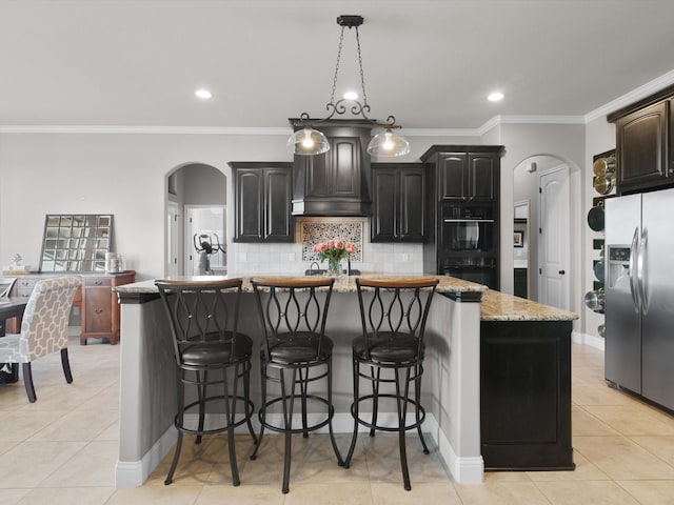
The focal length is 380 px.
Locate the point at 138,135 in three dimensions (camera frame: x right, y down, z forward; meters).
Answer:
(-2.70, -1.60, 5.18)

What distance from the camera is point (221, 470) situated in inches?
85.3

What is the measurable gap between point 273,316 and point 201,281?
2.41ft

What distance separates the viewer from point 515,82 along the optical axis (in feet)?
12.3

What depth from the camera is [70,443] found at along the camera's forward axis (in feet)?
8.11

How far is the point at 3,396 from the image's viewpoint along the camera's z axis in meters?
3.24

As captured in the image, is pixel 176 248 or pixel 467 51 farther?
pixel 176 248

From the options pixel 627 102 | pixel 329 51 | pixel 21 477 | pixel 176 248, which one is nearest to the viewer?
pixel 21 477

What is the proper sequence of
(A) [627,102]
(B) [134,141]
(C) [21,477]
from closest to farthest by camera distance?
(C) [21,477]
(A) [627,102]
(B) [134,141]

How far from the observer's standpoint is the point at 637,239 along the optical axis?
3025mm

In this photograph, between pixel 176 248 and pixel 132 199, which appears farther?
pixel 176 248

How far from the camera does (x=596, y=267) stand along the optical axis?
3.85 m

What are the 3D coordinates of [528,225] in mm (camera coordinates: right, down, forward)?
(3016, -424, 6008)

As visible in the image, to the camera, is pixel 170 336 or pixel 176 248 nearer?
pixel 170 336

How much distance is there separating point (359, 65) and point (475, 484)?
127 inches

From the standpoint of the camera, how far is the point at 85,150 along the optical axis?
5176mm

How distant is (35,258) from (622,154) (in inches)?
272

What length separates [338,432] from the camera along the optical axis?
2.58m

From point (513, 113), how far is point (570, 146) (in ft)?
2.92

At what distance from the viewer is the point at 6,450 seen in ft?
7.79

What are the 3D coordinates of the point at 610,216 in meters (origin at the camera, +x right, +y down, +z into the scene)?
(2.37, -0.32, 3.30)

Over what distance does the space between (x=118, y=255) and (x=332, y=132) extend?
10.7 ft

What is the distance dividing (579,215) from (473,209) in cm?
149
